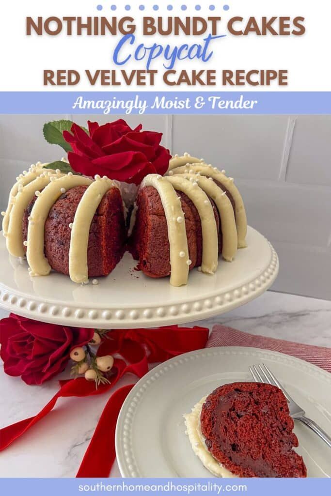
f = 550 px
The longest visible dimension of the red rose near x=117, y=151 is 11 centimetres.
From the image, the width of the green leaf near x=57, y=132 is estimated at 4 centimetres.
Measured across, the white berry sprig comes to 4 centimetres.
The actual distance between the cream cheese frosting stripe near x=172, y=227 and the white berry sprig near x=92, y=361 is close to 18 centimetres.
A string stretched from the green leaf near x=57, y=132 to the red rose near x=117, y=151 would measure 9 centimetres.
